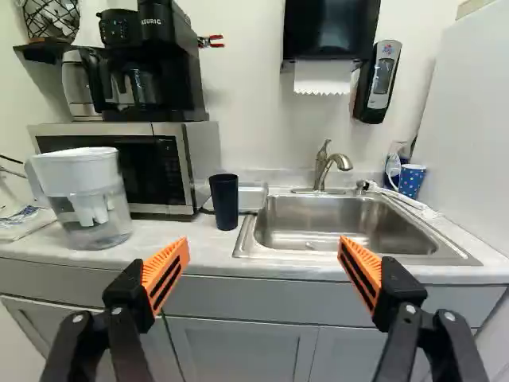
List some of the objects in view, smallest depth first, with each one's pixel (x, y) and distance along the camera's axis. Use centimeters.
clear plastic container: [114, 227]; 53.1 cm
dark blue cup: [224, 188]; 56.0 cm
black paper towel dispenser: [314, 29]; 58.3 cm
silver microwave: [165, 168]; 59.5 cm
black coffee maker: [148, 68]; 61.4 cm
red clamp: [204, 42]; 70.8 cm
blue polka dot cup: [412, 176]; 78.6 cm
metal faucet: [324, 163]; 83.8 cm
stainless steel sink: [310, 227]; 90.8 cm

